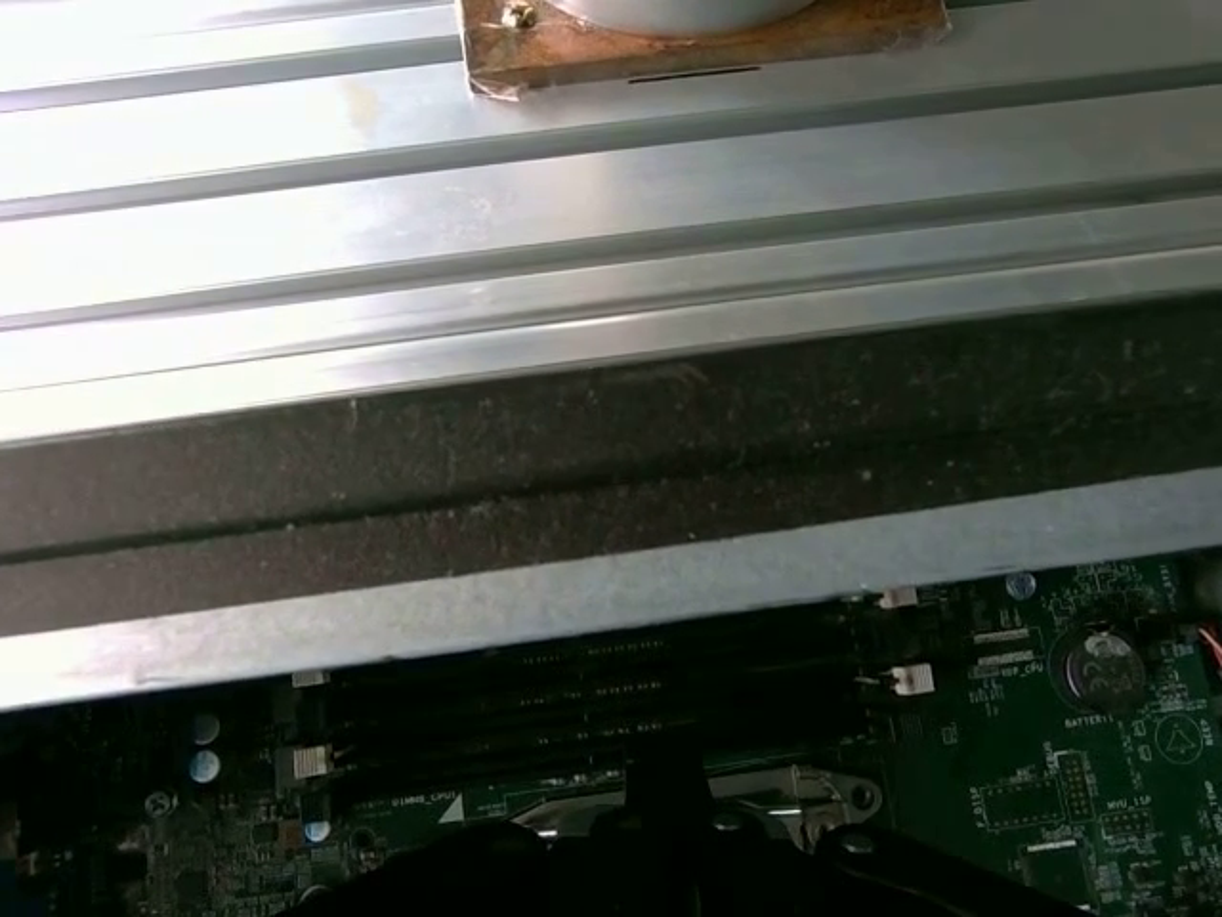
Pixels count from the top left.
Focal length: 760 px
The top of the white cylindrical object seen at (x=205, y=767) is 3.8 cm above the table.
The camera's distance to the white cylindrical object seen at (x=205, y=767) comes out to 18.4 cm.
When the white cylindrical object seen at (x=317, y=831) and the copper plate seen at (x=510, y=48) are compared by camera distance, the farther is the copper plate.
